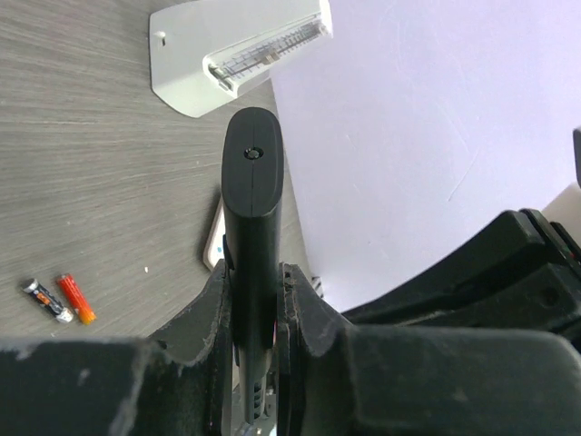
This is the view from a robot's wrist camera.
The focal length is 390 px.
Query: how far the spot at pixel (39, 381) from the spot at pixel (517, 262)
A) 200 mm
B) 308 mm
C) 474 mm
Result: A
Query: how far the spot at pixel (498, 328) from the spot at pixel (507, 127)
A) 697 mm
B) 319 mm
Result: A
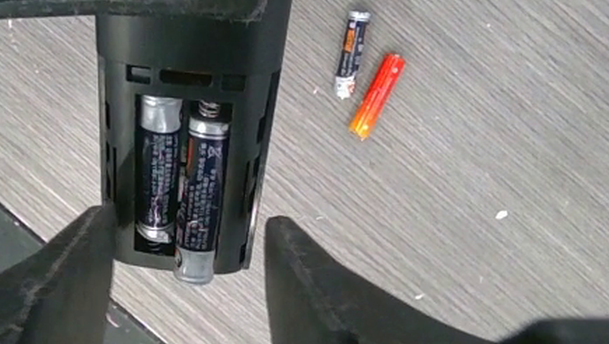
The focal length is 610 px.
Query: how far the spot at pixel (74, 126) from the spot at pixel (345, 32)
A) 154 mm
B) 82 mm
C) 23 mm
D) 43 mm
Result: A
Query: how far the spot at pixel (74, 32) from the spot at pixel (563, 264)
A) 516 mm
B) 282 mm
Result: B
